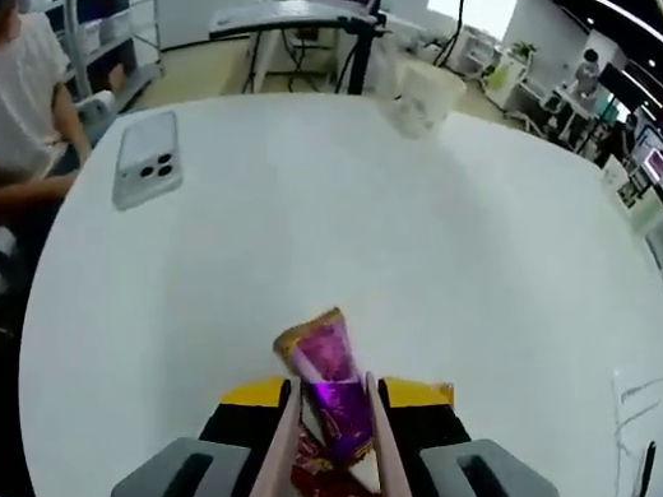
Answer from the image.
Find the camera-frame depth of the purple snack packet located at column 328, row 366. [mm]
Its depth is about 126 mm.
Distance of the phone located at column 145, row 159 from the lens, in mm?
Close to 205 mm.
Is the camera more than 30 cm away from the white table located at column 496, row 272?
No
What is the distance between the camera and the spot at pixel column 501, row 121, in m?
2.392 m, roughly.
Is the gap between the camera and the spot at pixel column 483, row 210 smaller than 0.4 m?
Yes
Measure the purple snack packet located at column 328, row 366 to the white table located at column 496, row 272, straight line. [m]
~0.165 m
